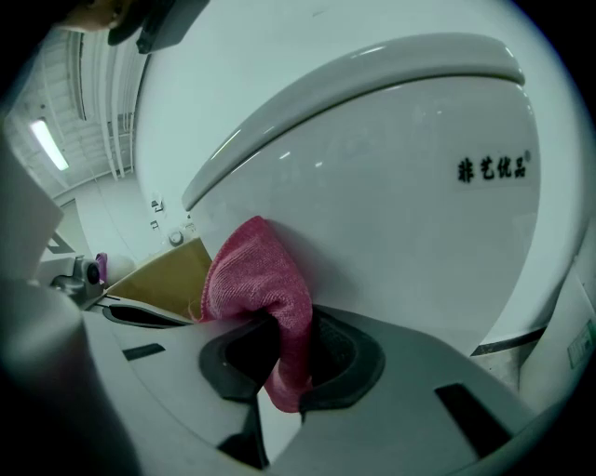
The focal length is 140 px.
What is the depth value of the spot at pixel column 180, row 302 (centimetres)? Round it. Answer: 24 cm
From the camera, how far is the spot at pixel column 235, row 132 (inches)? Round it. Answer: 3 in
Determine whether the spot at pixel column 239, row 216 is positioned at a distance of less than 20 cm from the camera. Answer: yep
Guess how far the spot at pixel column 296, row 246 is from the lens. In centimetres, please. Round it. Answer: 10 cm
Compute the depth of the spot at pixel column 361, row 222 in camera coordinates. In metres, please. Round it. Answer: 0.07 m
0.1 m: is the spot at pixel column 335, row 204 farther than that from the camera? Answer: nope
